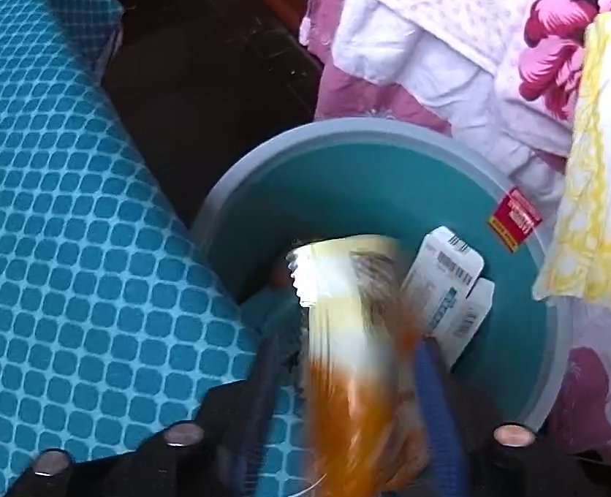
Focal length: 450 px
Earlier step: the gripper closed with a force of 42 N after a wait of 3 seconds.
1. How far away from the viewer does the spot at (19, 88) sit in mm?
The spot at (19, 88) sits about 212 millimetres away.
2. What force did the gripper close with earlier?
42 N
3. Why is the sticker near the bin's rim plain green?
It isn't; it's red and yellow
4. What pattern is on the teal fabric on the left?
A grid of rounded squares with pale lines
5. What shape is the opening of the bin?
Round
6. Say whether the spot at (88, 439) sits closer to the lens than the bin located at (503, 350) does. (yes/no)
Yes
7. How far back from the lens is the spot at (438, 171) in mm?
The depth is 304 millimetres.
